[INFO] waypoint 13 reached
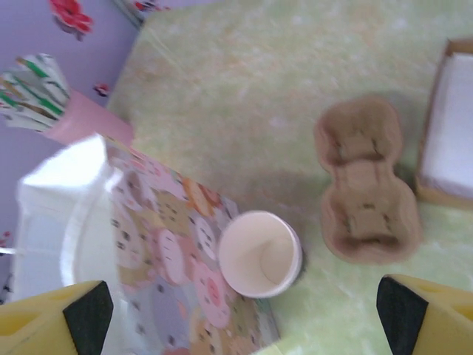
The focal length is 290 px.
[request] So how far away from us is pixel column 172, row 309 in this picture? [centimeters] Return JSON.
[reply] {"value_cm": 21.4}
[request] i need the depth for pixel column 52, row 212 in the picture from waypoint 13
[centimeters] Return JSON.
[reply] {"value_cm": 30.1}
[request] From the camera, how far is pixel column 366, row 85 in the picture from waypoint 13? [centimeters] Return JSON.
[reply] {"value_cm": 44.5}
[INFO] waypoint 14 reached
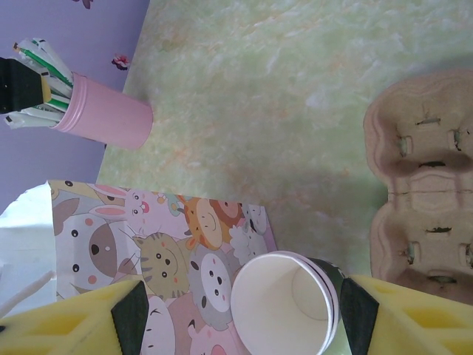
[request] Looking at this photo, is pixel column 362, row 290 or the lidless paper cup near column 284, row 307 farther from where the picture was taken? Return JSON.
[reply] {"value": "lidless paper cup near column 284, row 307"}
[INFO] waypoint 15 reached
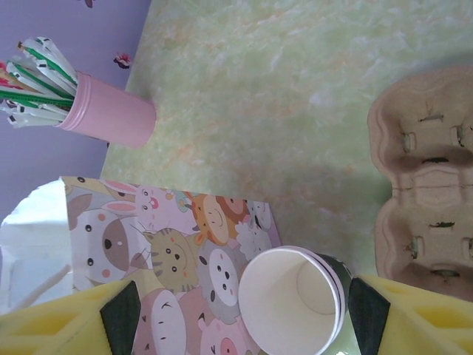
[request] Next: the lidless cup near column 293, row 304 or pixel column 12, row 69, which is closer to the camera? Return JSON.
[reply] {"value": "lidless cup near column 293, row 304"}
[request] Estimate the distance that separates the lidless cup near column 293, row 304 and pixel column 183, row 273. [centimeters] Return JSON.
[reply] {"value_cm": 14.9}
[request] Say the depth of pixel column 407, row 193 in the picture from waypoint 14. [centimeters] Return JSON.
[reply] {"value_cm": 25.7}
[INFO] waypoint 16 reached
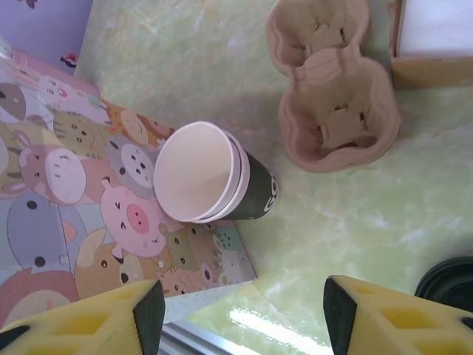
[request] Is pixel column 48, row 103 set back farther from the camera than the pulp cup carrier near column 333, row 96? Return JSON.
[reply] {"value": false}
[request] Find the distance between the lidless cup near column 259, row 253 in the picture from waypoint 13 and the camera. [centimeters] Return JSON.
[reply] {"value_cm": 40.0}
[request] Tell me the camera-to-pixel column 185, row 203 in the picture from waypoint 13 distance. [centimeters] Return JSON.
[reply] {"value_cm": 31.7}
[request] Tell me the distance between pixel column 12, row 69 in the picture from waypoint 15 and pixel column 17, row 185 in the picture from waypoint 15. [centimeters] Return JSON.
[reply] {"value_cm": 27.8}
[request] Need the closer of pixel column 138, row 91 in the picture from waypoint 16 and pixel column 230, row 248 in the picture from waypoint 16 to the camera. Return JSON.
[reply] {"value": "pixel column 230, row 248 in the picture from waypoint 16"}
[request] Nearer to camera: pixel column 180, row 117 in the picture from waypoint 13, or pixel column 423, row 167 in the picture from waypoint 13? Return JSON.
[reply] {"value": "pixel column 423, row 167 in the picture from waypoint 13"}
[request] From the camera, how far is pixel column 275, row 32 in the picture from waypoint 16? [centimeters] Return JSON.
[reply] {"value_cm": 32.6}
